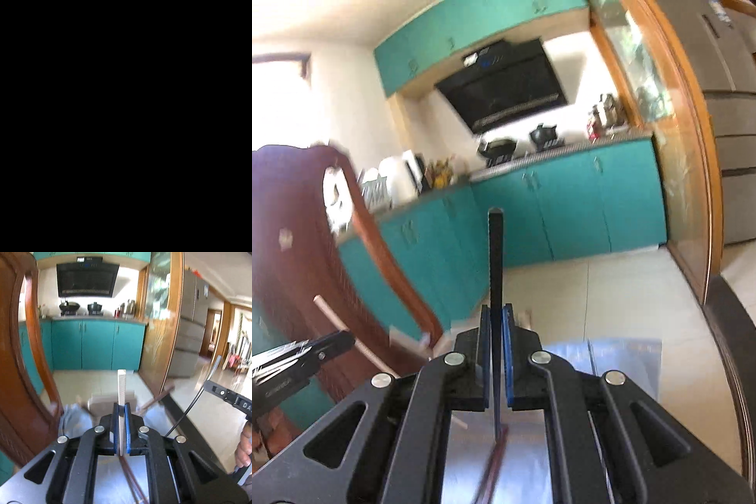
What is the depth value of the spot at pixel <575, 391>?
0.06 meters

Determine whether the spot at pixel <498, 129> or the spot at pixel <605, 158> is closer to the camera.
the spot at pixel <605, 158>

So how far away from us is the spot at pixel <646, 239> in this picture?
1.38 meters

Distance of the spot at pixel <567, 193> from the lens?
1.42 meters

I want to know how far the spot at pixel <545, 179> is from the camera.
1.43 meters

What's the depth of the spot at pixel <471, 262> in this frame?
1.46 meters

